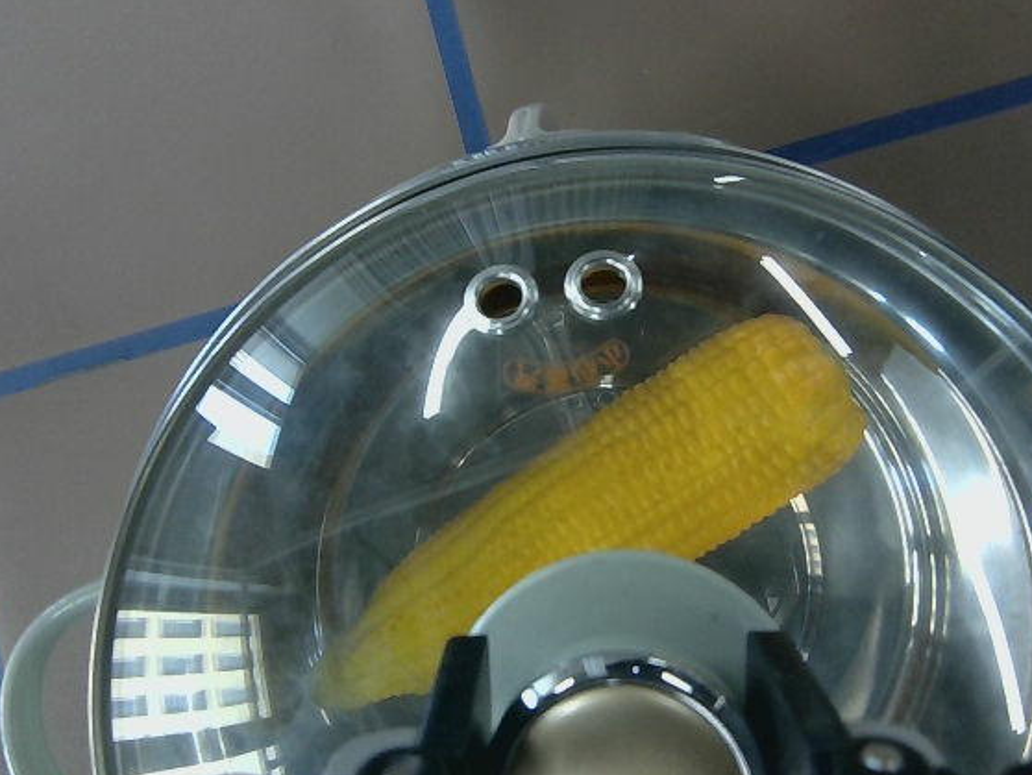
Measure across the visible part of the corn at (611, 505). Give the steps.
Physical span ≈ 17.5 cm
Endpoints: (315, 691), (837, 365)
Apparent span = √((837 - 315)² + (691 - 365)²) = 615 px
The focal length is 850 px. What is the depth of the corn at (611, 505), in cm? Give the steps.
Depth = focal length · physical span / apparent span = 850 · 17.5 / 615 = 24.2 cm
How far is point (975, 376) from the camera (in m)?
0.201
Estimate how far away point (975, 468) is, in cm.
21.4
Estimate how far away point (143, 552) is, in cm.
20.7
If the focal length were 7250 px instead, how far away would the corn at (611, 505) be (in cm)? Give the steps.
Depth = focal length · physical span / apparent span = 7250 · 17.5 / 615 = 206.3 cm
